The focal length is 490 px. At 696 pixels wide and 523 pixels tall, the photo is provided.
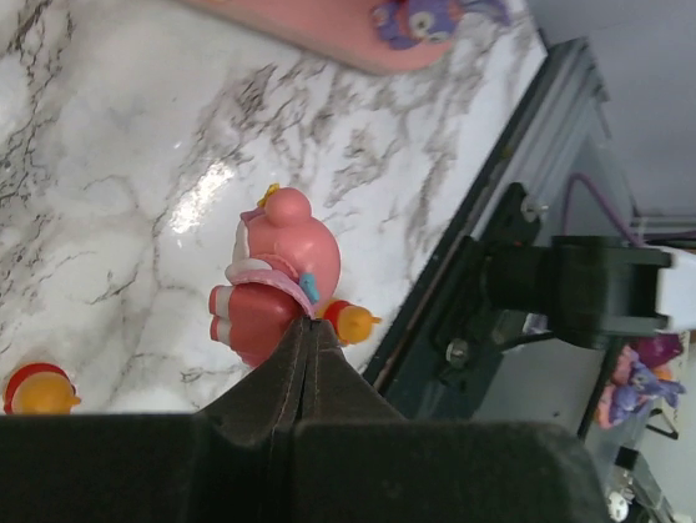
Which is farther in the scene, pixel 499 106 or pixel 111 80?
pixel 499 106

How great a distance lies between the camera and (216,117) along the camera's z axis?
29.3 cm

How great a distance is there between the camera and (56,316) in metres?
0.24

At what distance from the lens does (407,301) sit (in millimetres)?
420

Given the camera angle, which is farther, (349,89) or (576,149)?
(576,149)

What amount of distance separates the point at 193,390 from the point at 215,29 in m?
0.22

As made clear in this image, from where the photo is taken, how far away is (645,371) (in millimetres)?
678

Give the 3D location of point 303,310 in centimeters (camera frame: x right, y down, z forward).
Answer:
(-1.4, 1.5, 14.8)

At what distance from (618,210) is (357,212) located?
1.591ft

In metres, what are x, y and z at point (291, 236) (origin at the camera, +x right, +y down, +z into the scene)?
(-0.019, -0.008, 0.163)

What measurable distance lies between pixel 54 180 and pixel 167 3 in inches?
4.64

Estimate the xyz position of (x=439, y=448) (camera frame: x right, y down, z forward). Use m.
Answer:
(0.006, 0.012, 0.032)

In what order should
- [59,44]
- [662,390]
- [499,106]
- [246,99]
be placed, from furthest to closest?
[662,390] > [499,106] > [246,99] > [59,44]

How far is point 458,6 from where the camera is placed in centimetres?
30.0

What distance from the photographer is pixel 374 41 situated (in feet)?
1.10

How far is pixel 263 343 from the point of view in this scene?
14.7 centimetres

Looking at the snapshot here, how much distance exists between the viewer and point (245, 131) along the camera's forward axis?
0.31 meters

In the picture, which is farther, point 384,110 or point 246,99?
point 384,110

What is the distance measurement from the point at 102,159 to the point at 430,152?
0.27 metres

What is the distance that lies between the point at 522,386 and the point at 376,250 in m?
0.28

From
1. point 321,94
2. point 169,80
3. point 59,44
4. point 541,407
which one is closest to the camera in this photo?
point 59,44

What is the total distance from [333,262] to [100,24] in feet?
0.62

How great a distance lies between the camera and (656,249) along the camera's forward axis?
1.192 ft
